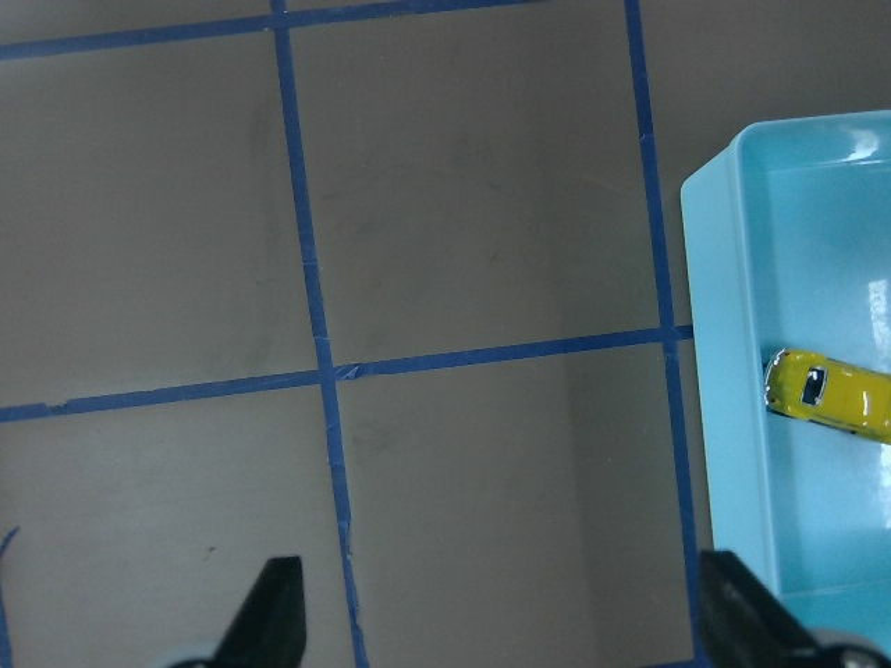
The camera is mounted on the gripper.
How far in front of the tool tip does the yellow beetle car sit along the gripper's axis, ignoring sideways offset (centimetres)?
25.5cm.
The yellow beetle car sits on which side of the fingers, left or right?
Right.
